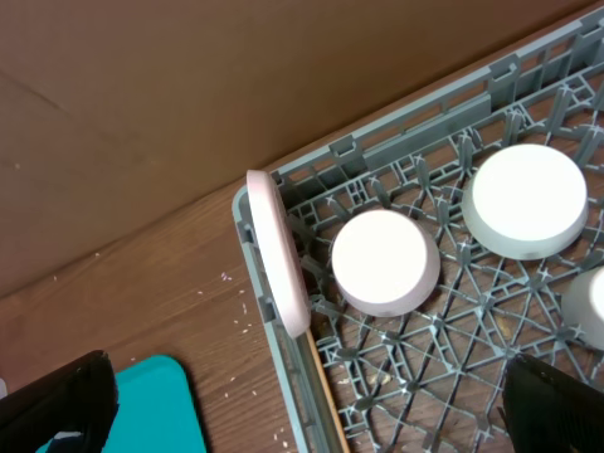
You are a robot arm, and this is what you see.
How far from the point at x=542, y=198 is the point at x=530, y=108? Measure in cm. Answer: 16.2 centimetres.
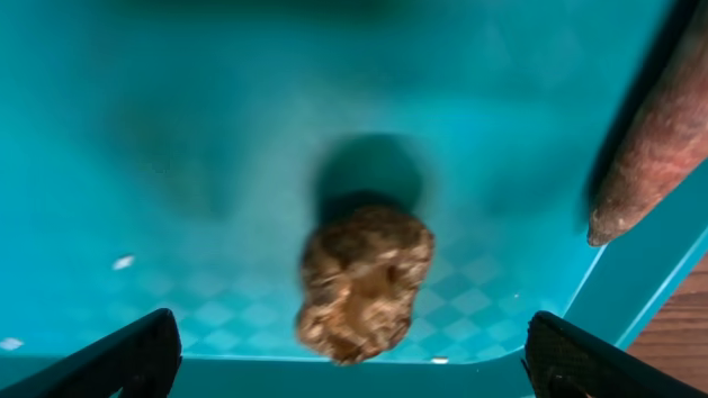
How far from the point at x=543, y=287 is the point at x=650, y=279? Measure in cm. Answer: 3.2 centimetres.
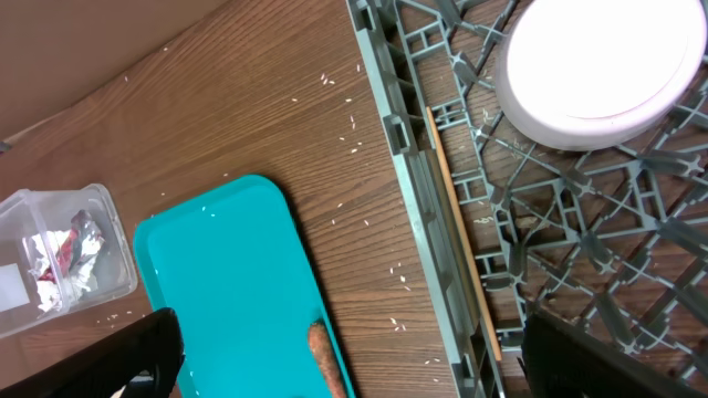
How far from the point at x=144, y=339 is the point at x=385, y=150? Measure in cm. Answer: 31.2 centimetres.
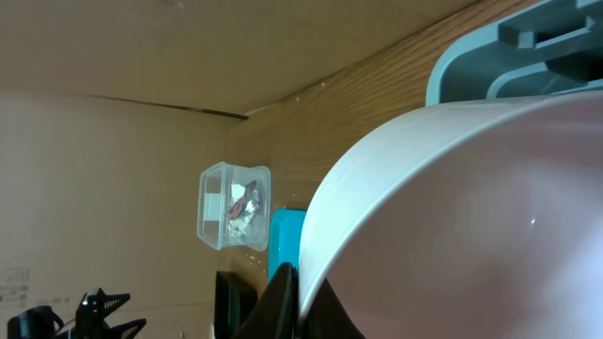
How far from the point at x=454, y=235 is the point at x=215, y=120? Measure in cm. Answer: 106.4 centimetres.
